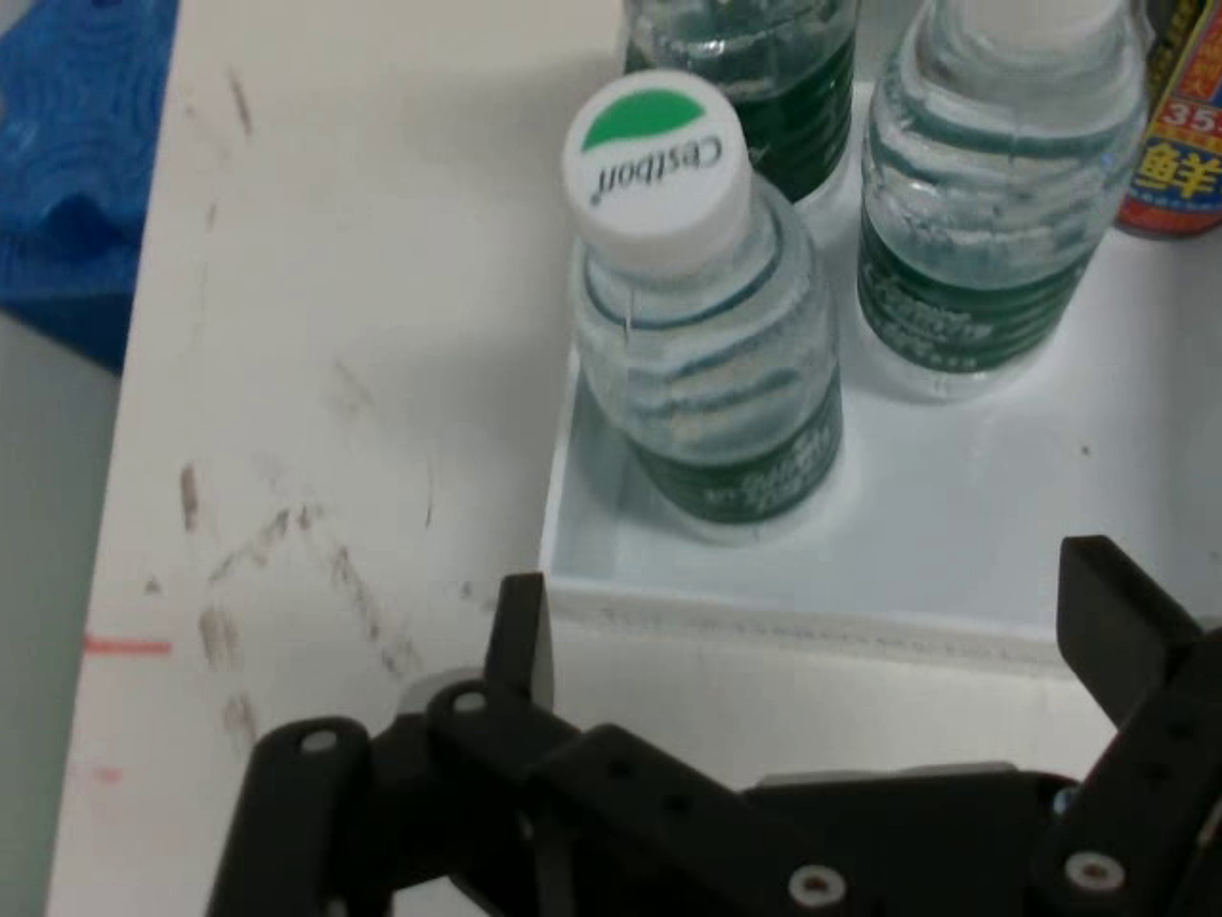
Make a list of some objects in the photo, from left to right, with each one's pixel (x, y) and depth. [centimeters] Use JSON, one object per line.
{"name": "blue plastic object", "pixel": [83, 83], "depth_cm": 53.7}
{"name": "clear plastic water bottle", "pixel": [705, 331], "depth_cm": 23.5}
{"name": "clear plastic water bottle", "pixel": [785, 67], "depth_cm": 29.4}
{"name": "white tray", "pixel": [938, 532], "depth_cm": 36.5}
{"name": "clear plastic water bottle", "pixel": [1003, 136], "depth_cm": 23.6}
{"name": "red and yellow can", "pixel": [1177, 180], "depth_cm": 34.9}

